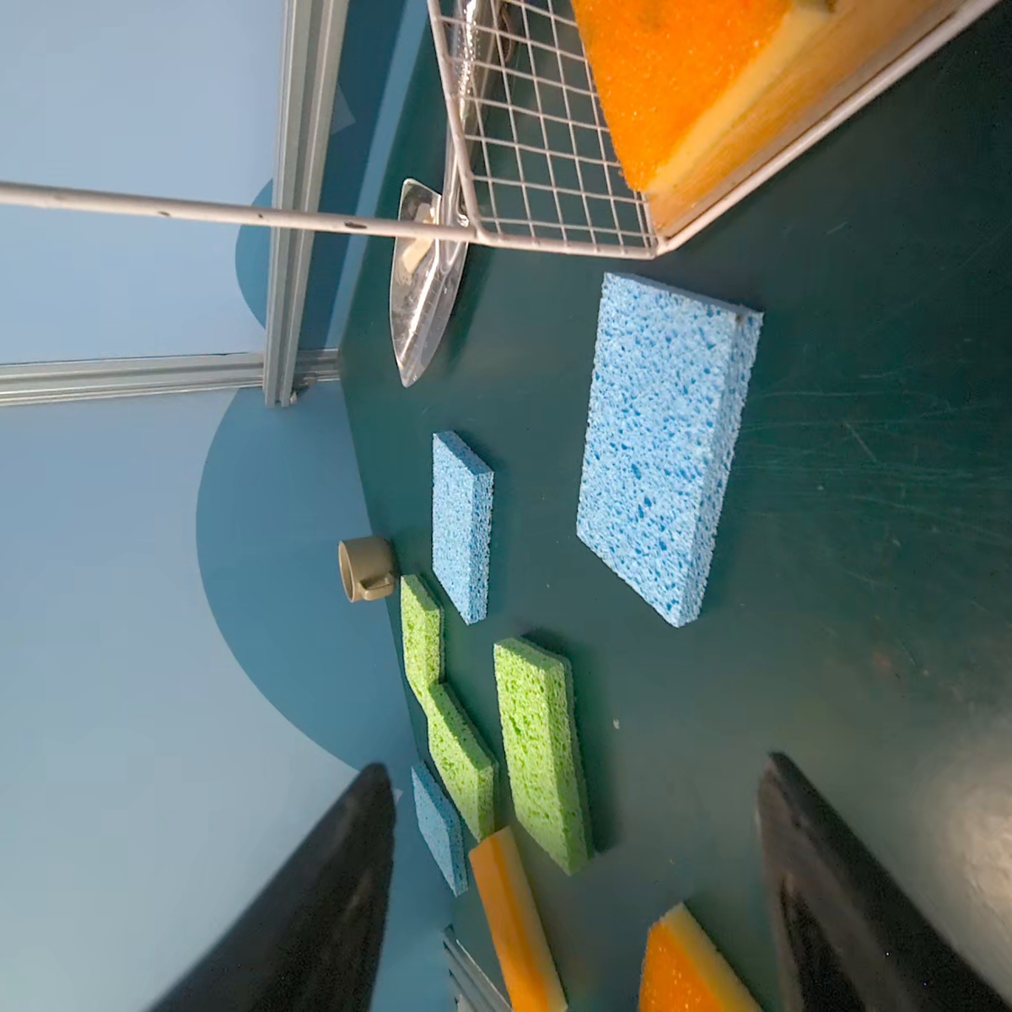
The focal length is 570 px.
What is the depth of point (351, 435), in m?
0.834
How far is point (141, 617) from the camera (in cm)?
66.9
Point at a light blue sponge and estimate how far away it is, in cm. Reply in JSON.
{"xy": [438, 816], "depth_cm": 60.2}
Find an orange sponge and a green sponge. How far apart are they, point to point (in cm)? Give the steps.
Orange sponge: at (674, 971), depth ~ 26.6 cm
Green sponge: at (466, 767), depth ~ 47.2 cm
Gap in the image plane ~ 13.3 cm
Depth gap = 47.2 - 26.6 = 20.6 cm
Straight-line distance = sqrt(gap in the image plane**2 + depth gap**2) = sqrt(13.3**2 + 20.6**2) = 24.5 cm
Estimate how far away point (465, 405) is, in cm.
43.0
